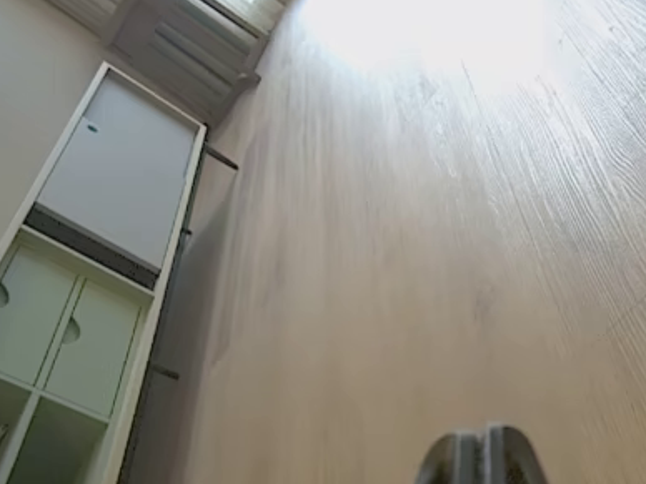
(1) Determine the distance from the spot at pixel column 442, row 223 to the spot at pixel column 50, row 361.
(a) 152.8 cm
(b) 87.2 cm
Solution: (b)
(2) I wonder if the spot at pixel column 50, row 361 is further away from the camera than the spot at pixel column 453, row 113.
(a) No
(b) Yes
Solution: (b)
(3) I'd like the distance from the camera to the spot at pixel column 488, row 227.
(a) 114.1 cm
(b) 170.8 cm
Solution: (a)
